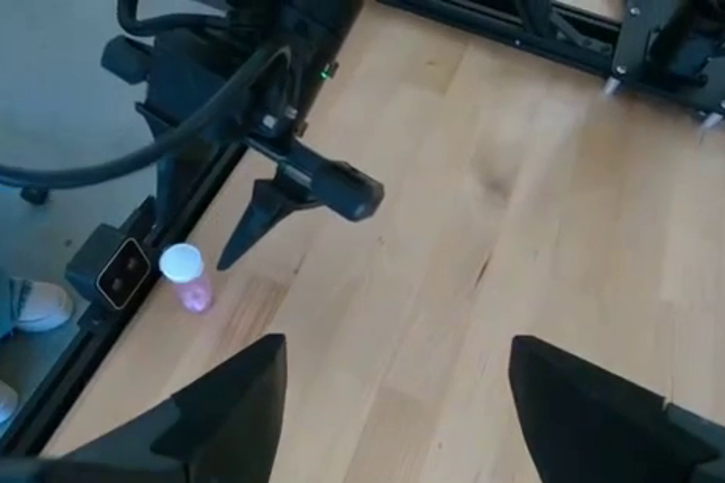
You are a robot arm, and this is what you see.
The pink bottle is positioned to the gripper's left.
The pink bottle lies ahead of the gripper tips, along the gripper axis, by 8.8 inches.
